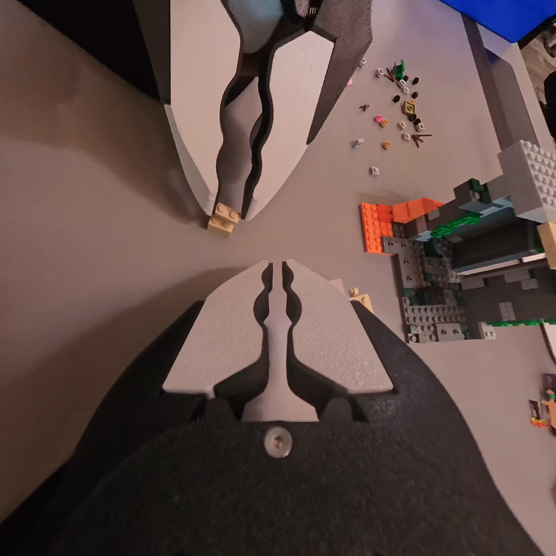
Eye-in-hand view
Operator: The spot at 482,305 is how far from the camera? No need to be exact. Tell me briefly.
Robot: The camera sees the spot at 482,305 at a depth of 22 centimetres.
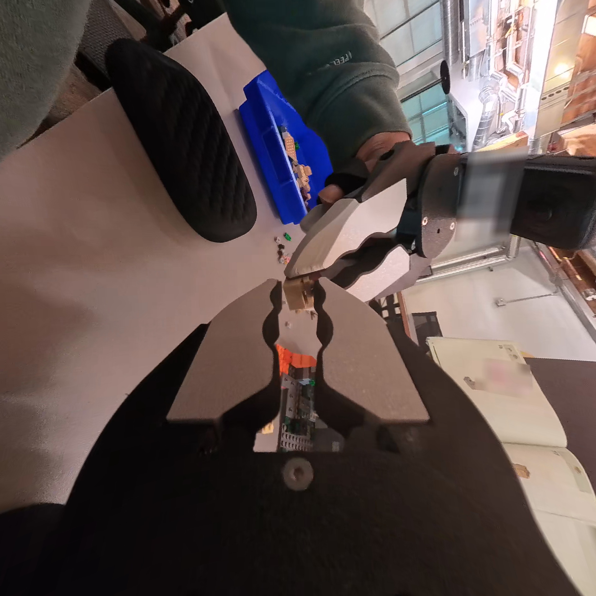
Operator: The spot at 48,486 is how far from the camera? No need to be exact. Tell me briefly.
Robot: The camera sees the spot at 48,486 at a depth of 12 centimetres.
